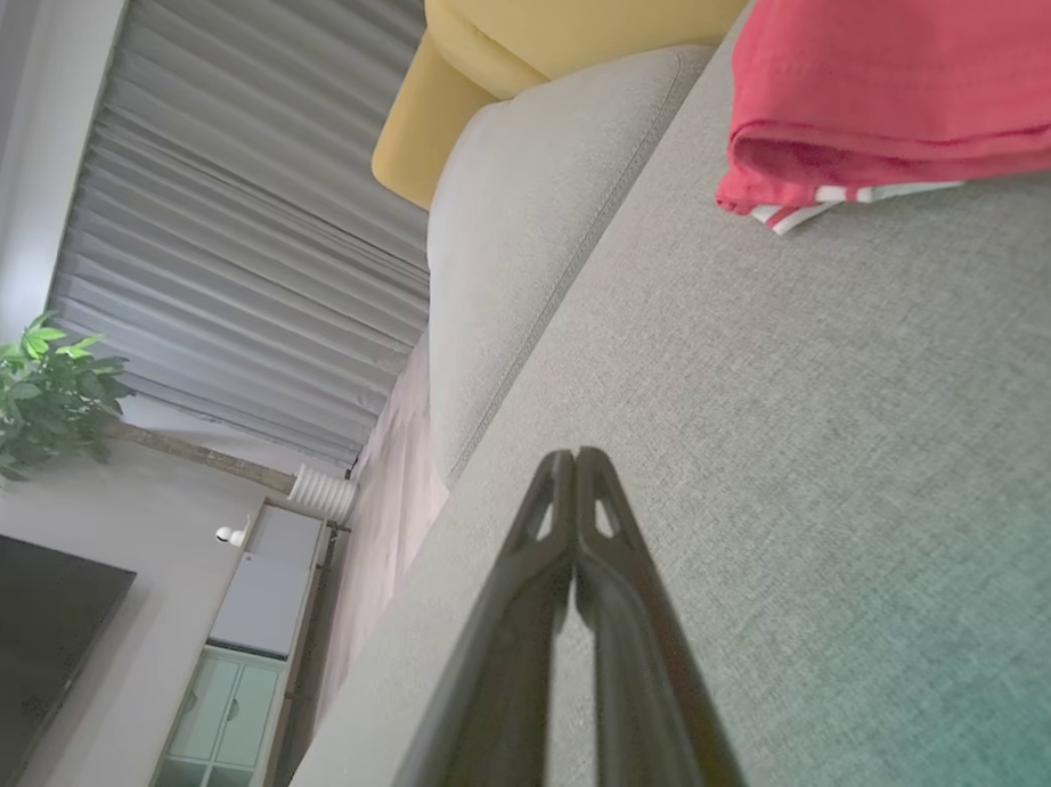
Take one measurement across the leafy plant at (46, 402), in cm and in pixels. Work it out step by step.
Physical size ≈ 70.1 cm
Edge pixels: (15, 481), (69, 345)
Size in pixels = √((69 - 15)² + (481 - 345)²) = 146 px
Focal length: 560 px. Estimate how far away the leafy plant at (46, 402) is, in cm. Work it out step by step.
Distance = focal length · physical size / size in pixels = 560 · 70.1 / 146 = 268.9 cm
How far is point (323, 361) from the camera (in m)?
3.617
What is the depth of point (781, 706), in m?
0.136
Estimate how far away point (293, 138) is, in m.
2.994
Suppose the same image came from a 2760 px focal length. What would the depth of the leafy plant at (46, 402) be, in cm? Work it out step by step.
Distance = focal length · physical size / size in pixels = 2760 · 70.1 / 146 = 1325.2 cm
